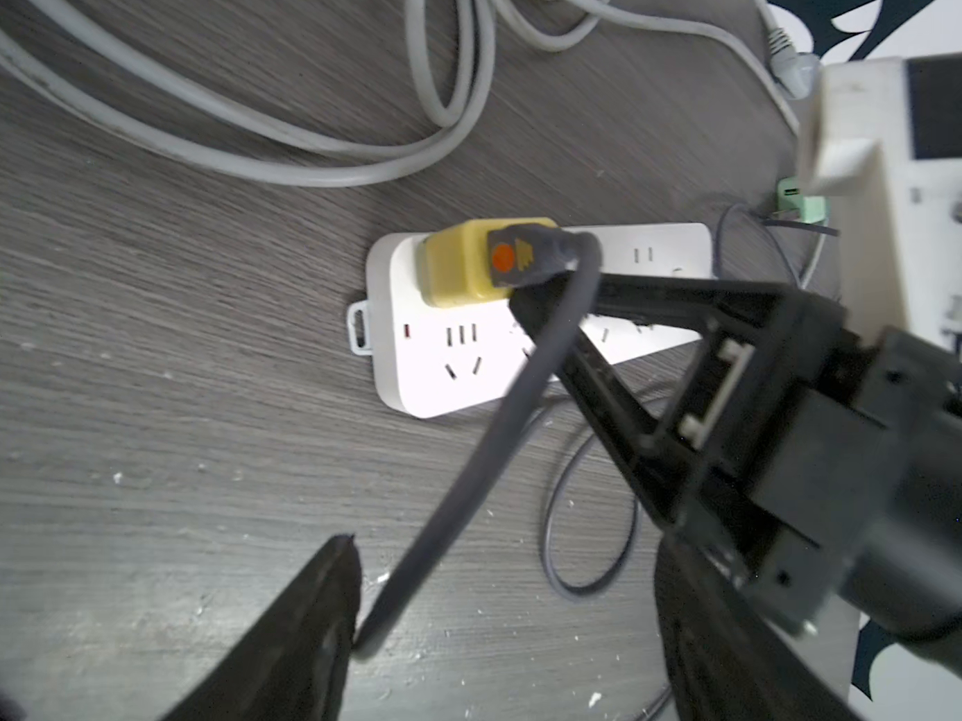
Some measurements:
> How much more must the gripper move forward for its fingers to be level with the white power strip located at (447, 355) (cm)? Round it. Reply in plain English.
Only counting the approach direction, the white power strip located at (447, 355) is forward of the fingertip plane by 10 cm.
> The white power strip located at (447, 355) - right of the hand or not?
no
